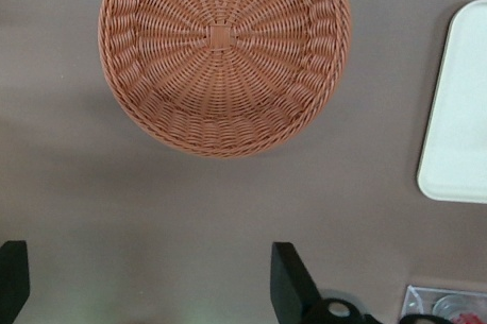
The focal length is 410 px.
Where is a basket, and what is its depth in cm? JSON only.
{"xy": [224, 31], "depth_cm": 51.7}
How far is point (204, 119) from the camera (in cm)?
54.8
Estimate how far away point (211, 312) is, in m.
0.644
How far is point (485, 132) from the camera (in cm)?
53.9
